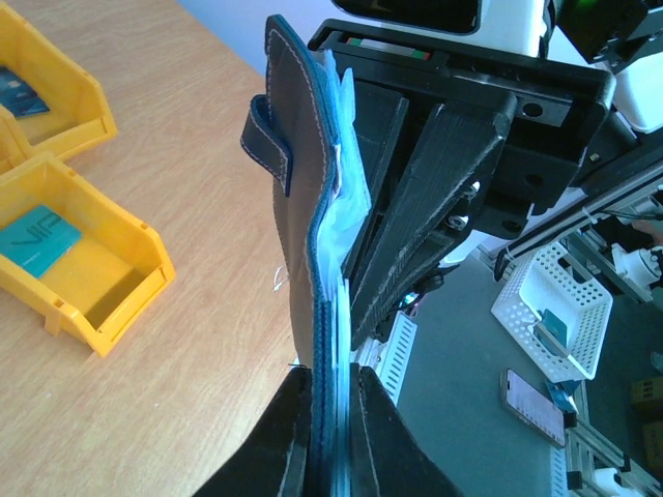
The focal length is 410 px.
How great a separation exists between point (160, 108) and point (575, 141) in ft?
2.037

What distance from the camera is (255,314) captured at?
54.0 centimetres

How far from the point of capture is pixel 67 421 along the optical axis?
376mm

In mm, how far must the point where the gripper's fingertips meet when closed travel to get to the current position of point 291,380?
15

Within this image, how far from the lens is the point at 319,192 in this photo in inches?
3.94

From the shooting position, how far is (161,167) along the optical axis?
22.48 inches

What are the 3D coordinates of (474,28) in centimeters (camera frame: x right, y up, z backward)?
(4.7, 7.0, -13.0)

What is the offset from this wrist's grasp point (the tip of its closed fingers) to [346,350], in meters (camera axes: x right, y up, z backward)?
(0.003, 0.012, 0.010)

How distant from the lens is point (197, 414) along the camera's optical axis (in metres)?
0.440

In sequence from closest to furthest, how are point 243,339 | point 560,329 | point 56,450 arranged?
point 56,450, point 243,339, point 560,329

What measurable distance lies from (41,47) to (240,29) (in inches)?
16.25

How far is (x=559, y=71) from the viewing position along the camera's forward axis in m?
0.123

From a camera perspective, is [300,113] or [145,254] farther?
[145,254]

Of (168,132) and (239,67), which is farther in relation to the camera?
(239,67)

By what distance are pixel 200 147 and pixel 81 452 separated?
0.431 meters

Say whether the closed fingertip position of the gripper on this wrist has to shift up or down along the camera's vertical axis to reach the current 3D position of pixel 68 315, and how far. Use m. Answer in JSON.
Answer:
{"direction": "down", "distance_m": 0.027}

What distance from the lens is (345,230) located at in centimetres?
10.2

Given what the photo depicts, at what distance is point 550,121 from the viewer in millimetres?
130

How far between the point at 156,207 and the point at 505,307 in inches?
25.98

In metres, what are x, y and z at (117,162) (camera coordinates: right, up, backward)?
(-0.281, 0.111, -0.537)

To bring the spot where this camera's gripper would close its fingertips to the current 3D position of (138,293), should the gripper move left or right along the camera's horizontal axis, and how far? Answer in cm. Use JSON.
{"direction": "left", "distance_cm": 20.1}

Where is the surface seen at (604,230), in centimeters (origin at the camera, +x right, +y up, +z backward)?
(93.9, 5.1, -136.6)

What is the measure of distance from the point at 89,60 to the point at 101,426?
51.1 cm

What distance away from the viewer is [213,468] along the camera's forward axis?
0.424 m

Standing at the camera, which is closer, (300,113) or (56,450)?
(300,113)

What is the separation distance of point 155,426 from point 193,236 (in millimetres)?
238

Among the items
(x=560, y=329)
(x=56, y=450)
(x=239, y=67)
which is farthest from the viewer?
(x=560, y=329)
